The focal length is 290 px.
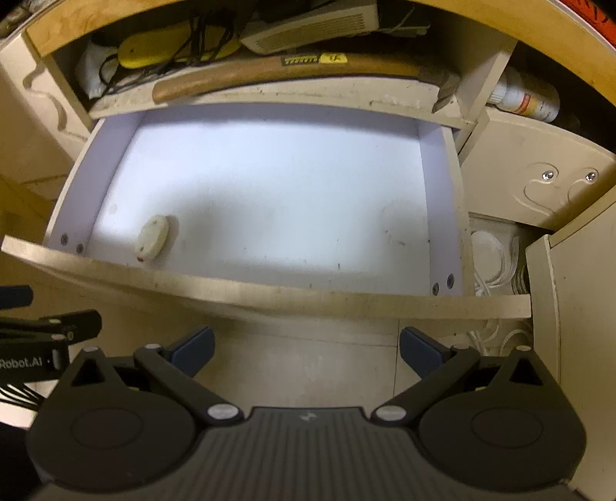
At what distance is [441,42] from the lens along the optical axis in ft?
0.78

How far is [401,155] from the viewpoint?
32.0 cm

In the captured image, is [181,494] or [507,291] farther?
[507,291]

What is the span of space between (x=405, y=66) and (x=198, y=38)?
0.23 meters

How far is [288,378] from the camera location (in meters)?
0.33

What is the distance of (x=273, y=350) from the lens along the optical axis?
0.34 metres

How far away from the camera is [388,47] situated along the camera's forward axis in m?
0.24

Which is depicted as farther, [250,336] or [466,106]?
[250,336]

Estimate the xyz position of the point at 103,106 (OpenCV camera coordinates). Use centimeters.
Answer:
(-25.3, -19.2, 24.7)

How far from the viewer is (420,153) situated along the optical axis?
32.2 cm

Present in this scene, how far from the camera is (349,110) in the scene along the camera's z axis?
0.34 m

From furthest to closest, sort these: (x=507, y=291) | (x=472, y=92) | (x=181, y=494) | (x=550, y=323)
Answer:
(x=507, y=291)
(x=550, y=323)
(x=472, y=92)
(x=181, y=494)

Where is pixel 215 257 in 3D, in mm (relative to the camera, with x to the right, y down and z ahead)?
(-93, -5, 279)

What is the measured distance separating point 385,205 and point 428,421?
271 millimetres

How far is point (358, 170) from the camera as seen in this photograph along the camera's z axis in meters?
0.31

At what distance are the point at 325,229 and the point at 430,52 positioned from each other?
0.798ft

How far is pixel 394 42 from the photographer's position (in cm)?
24.0

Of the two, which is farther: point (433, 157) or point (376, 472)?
point (433, 157)

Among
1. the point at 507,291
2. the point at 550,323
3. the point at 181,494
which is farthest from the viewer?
the point at 507,291

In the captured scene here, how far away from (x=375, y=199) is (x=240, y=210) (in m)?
0.14

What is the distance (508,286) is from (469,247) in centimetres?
25.0

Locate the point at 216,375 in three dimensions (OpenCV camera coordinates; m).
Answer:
(-0.116, 0.143, 0.330)

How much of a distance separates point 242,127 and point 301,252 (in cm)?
19.0
